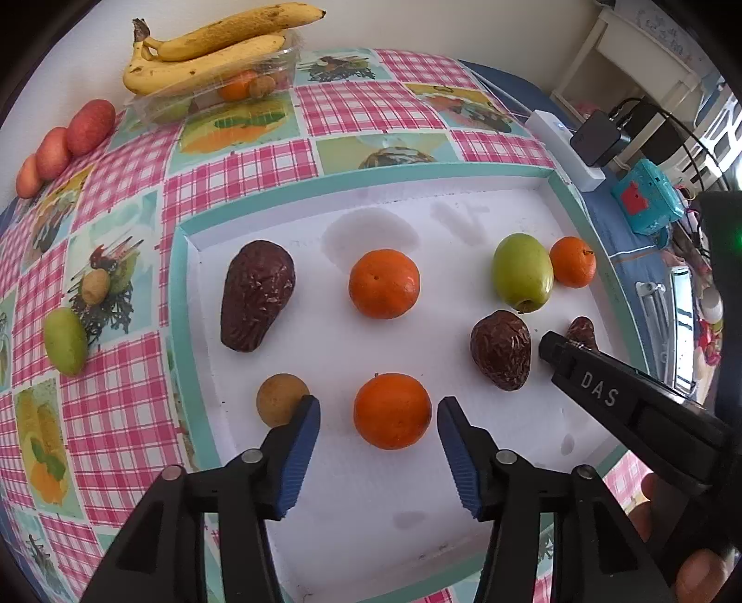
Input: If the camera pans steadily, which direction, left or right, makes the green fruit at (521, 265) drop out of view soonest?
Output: left
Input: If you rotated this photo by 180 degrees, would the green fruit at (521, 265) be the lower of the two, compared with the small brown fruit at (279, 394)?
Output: yes
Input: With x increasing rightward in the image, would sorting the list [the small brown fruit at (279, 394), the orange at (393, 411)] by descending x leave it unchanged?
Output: no
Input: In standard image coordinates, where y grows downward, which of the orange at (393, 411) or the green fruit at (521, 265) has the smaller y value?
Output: the green fruit
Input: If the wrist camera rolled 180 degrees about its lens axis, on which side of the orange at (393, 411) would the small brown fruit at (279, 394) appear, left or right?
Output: right
